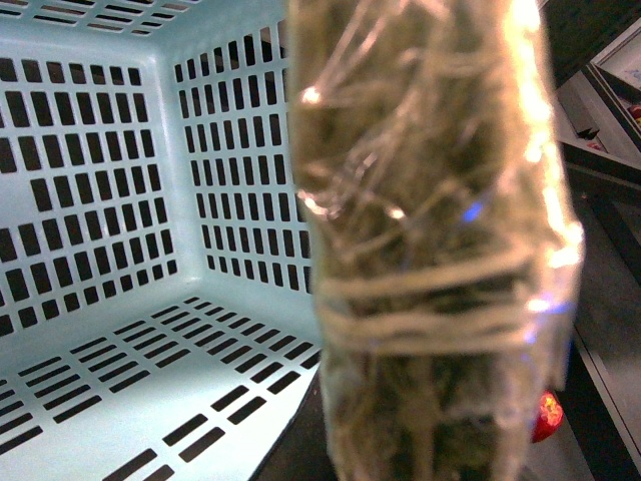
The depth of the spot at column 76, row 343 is 28.9 cm.
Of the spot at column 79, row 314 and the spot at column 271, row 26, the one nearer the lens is the spot at column 271, row 26.
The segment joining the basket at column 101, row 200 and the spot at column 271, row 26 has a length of 17.6 cm.
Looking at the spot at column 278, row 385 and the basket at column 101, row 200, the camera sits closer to the spot at column 278, row 385.
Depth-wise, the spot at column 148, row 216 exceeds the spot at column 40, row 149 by 6.6 cm.
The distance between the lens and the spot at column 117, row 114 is 29.8 cm.
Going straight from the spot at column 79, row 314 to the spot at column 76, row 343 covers 2.1 cm.
